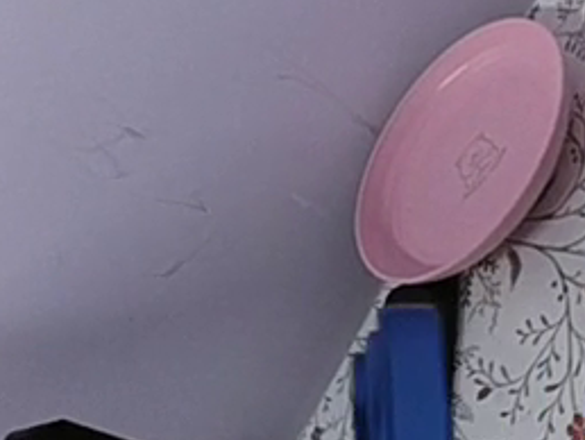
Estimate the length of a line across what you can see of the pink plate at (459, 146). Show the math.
Real size ~ 19.8 cm
Edge pixels: (388, 284), (543, 25)
Apparent size = sqrt((543 - 388)**2 + (284 - 25)**2) = 302 px
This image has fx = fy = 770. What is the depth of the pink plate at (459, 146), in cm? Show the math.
Depth = focal length * real size / apparent size = 770 * 19.8 / 302 = 50.5 cm
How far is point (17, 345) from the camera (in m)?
0.545
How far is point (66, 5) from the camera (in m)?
0.490
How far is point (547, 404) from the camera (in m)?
0.394
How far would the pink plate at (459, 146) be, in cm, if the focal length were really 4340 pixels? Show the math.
Depth = focal length * real size / apparent size = 4340 * 19.8 / 302 = 284.5 cm
